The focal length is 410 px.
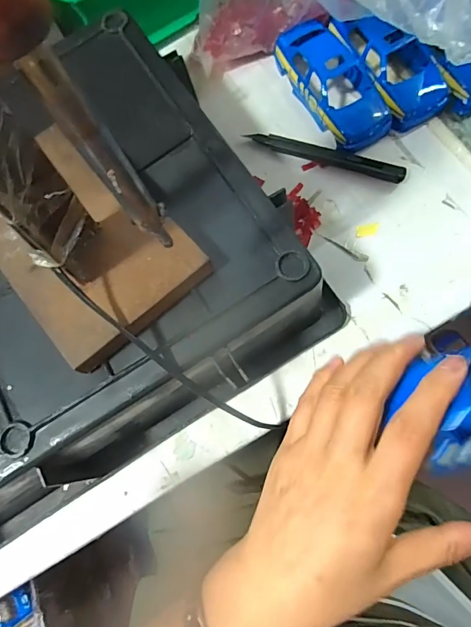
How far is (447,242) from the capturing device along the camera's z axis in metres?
0.337

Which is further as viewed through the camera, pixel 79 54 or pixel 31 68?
pixel 79 54

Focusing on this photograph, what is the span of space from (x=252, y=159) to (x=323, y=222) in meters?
0.090

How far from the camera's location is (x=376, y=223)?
34.7cm

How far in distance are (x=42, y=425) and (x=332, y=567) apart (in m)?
0.173

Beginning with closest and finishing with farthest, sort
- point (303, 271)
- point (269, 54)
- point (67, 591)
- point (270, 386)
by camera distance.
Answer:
point (303, 271)
point (270, 386)
point (269, 54)
point (67, 591)

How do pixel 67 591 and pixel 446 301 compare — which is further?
pixel 67 591

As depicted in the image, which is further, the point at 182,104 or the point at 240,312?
the point at 182,104

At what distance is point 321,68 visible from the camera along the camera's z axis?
34.6 centimetres

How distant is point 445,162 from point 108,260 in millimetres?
291

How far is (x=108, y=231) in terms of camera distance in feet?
0.850

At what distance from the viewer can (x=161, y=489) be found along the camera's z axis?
0.316 meters

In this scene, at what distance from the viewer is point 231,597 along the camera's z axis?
0.210m

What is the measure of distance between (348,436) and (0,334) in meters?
0.221

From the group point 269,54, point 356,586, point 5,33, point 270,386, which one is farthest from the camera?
point 269,54

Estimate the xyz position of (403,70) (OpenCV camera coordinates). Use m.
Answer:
(0.156, -0.226, 0.382)

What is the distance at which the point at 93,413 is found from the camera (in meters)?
0.242

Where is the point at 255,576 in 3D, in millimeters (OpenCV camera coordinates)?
(10, 131, 205)

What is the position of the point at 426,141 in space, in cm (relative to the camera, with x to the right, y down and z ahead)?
(16.7, -15.1, 35.8)

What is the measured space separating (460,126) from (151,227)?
12.76 inches

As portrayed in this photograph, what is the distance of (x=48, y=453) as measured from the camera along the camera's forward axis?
0.790 feet

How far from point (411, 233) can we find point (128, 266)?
23.3cm

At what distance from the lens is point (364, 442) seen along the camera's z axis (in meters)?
0.198
